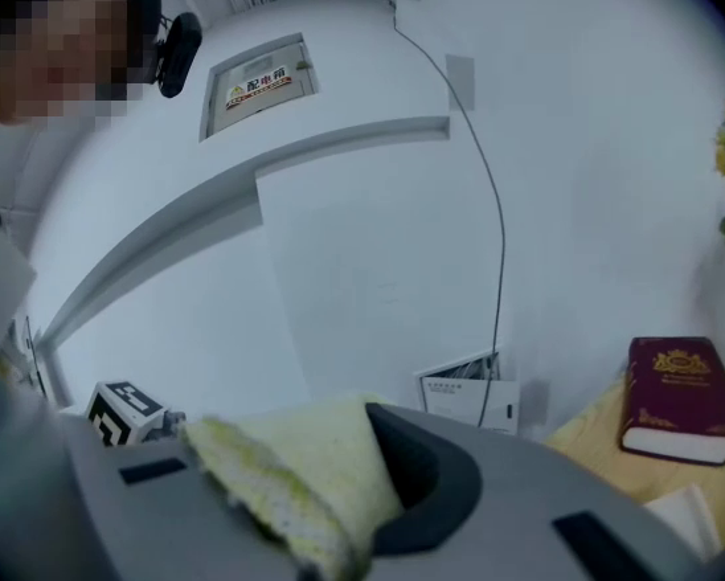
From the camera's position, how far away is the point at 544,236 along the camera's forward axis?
0.417 metres

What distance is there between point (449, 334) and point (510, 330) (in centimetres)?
21.5

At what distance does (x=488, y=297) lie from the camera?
1.934ft

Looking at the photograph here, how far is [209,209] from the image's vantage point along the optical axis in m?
0.674

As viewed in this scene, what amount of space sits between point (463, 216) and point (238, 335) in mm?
891

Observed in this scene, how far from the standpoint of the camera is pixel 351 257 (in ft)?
1.900

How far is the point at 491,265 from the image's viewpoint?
0.588 metres

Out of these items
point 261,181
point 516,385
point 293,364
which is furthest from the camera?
point 293,364

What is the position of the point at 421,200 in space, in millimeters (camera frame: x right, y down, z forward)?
(180, -280, 580)

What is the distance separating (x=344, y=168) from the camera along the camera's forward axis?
1.881ft

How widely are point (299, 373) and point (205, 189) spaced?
73.9 cm

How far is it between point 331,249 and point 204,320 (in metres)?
0.596

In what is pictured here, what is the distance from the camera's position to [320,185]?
0.573 meters

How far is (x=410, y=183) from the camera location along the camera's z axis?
578mm

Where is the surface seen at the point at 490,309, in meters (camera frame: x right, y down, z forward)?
(0.423, 0.056, 0.591)

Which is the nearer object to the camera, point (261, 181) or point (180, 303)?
point (261, 181)

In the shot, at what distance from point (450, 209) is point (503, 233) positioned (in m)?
0.249

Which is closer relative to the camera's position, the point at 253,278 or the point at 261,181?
the point at 261,181

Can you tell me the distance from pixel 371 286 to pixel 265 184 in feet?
1.543

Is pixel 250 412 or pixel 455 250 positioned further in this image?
pixel 250 412

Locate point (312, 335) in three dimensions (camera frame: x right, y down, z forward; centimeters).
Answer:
(-15.0, 13.5, 58.2)

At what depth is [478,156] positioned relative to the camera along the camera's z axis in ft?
1.773

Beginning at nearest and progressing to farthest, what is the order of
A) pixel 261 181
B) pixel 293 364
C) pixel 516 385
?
pixel 516 385 < pixel 261 181 < pixel 293 364
